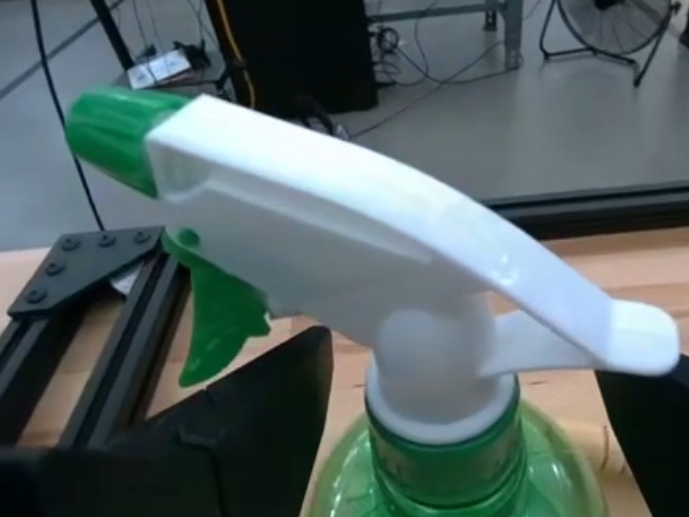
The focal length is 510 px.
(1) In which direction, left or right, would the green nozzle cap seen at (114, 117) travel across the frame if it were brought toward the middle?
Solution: right
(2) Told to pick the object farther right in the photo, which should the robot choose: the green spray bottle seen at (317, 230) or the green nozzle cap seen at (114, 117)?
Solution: the green spray bottle
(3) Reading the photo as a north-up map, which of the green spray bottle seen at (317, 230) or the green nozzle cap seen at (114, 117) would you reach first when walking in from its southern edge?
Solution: the green spray bottle
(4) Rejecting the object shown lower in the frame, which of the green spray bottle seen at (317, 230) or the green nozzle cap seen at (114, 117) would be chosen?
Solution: the green nozzle cap
